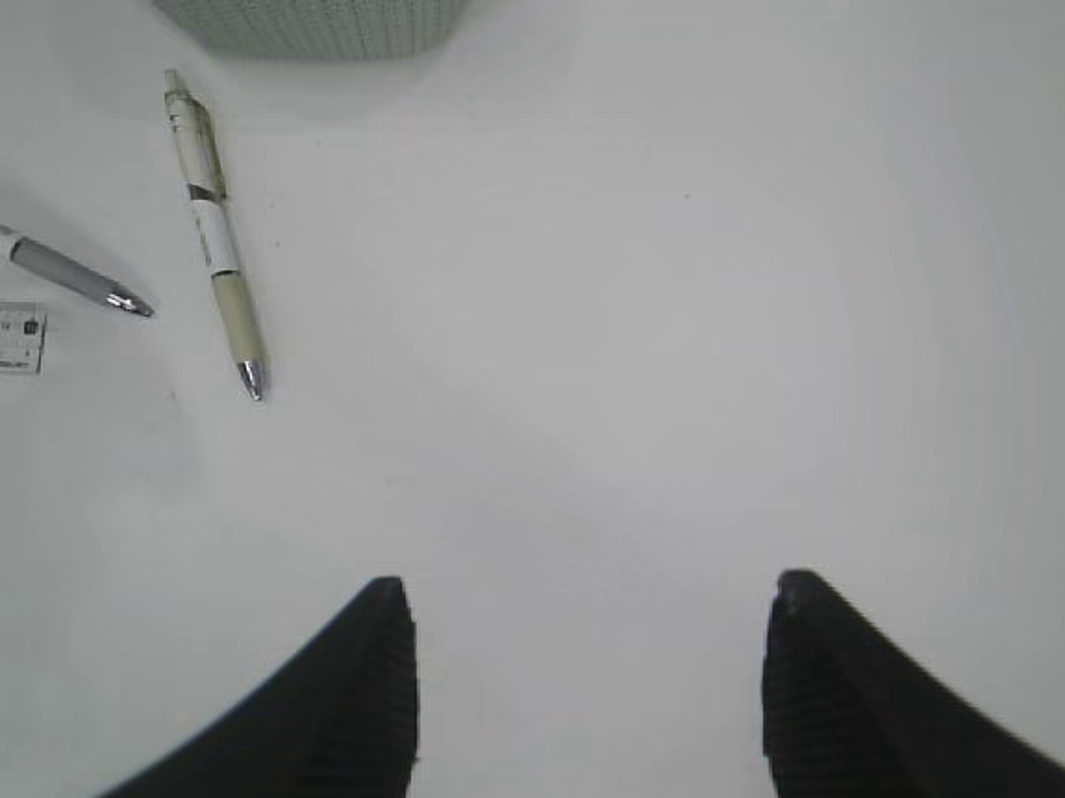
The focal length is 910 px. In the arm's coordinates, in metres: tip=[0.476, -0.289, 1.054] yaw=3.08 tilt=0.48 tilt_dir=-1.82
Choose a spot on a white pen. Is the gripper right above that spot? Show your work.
White pen: at (187, 112)
Going straight down, the gripper lands at: (514, 497)
Error right in the picture ≈ -0.139 m
Error up in the picture ≈ 0.167 m
Picture right, in the arm's axes = (cos(yaw), sin(yaw)) = (cos(3.08), sin(3.08)) = (-0.998, 0.062)
Picture up, in the arm's axes = (-sin(yaw), cos(yaw)) = (-0.062, -0.998)
Move = error right × picture right + error up × picture up = -0.139 × (-0.998, 0.062) + 0.167 × (-0.062, -0.998) = (0.128, -0.175) m
Target = tip + move = (0.476, -0.289) + (0.128, -0.175) = (0.604, -0.464) m
Length of the move = √(0.128² + (-0.175)²) = 0.217 m
Lined up (within 0.02 m)? 0.217 ≥ 0.02, so no
